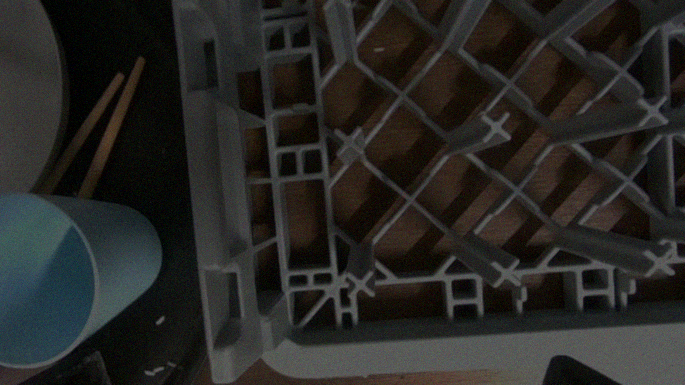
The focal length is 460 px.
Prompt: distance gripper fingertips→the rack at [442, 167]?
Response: That's about 7.3in.

